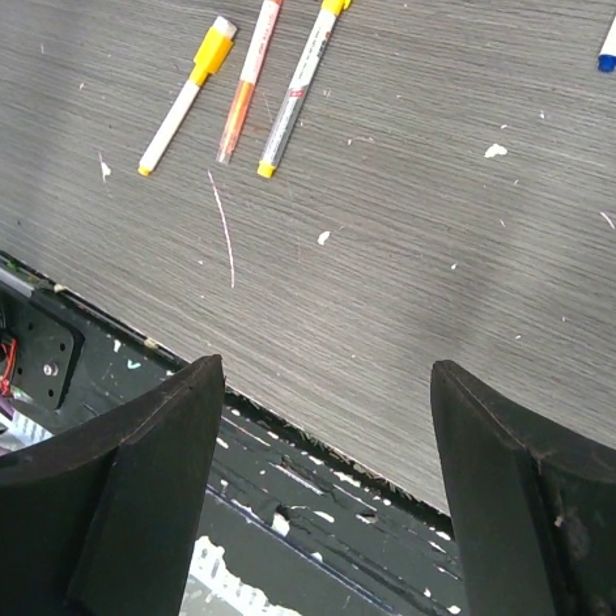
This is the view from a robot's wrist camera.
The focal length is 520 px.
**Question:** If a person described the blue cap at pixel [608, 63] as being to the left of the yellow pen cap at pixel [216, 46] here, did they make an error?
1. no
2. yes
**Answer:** 2

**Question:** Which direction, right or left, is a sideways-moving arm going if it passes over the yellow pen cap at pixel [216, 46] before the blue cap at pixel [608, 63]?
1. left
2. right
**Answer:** 2

